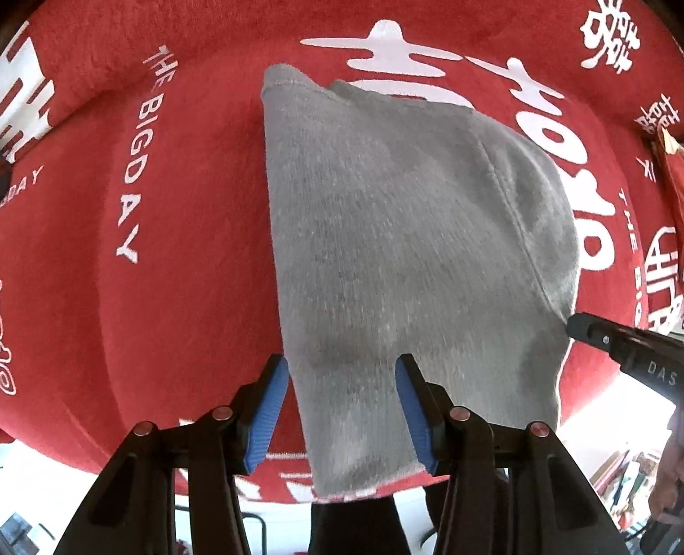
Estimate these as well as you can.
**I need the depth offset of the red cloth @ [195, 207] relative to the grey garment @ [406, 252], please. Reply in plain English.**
The red cloth @ [195, 207] is farther from the camera than the grey garment @ [406, 252] by 4.9 centimetres.

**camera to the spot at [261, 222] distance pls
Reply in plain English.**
From where the picture was taken, the spot at [261, 222] is about 19.3 centimetres away.

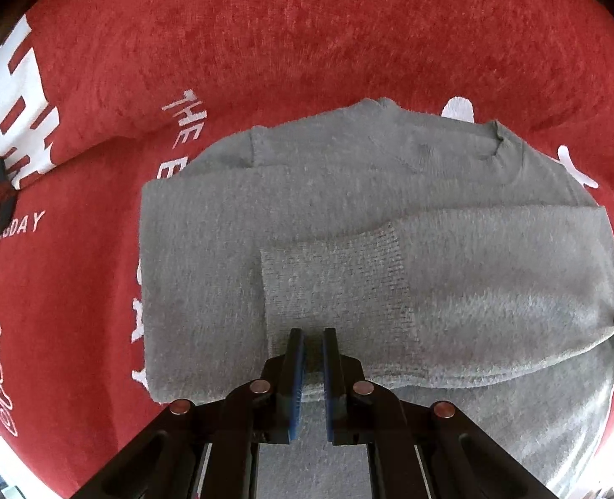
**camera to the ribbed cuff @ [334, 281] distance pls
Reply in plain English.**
From where the picture was taken, the ribbed cuff @ [334, 281] is about 13.7 centimetres away.

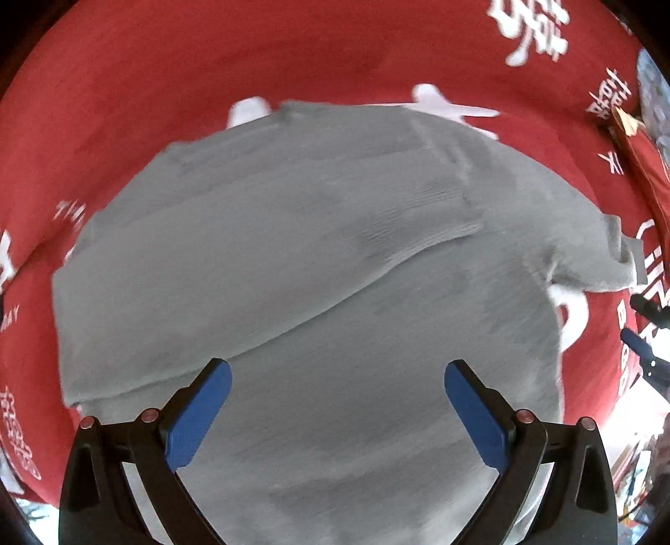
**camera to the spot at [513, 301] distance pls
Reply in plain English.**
From where the picture was taken, the spot at [513, 301] is about 15.2 centimetres away.

